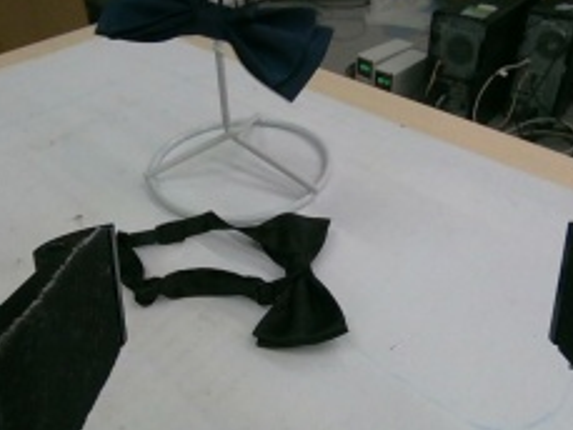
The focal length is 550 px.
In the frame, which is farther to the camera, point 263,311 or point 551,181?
point 551,181

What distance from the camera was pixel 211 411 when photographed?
250mm

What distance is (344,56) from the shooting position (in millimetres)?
2257

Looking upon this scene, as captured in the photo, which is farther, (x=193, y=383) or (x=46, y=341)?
(x=193, y=383)

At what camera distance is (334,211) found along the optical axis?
36.5 centimetres

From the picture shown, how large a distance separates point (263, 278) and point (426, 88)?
1.502 m

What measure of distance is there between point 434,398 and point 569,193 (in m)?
0.196

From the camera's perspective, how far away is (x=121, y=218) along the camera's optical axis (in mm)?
367

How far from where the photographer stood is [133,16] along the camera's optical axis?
0.279 m

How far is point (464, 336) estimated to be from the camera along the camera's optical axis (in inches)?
10.99

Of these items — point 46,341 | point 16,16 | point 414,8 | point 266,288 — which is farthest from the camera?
point 414,8

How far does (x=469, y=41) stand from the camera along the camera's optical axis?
150.1cm

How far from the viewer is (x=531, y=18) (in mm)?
1560

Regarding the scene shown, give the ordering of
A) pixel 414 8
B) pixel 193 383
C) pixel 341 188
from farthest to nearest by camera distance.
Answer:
pixel 414 8, pixel 341 188, pixel 193 383

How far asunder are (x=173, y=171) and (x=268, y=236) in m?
0.121

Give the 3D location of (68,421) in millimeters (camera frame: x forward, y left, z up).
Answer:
(79, 32, -31)

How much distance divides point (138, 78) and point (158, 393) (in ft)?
1.229

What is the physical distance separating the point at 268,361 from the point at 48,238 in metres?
0.178

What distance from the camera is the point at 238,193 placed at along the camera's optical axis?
38.5cm

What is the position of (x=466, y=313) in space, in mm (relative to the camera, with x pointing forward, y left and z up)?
(291, -97, -53)

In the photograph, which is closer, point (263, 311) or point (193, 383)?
point (193, 383)

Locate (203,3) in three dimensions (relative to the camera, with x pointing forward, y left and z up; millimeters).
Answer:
(278, 42, 107)

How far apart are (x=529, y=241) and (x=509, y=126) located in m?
1.464
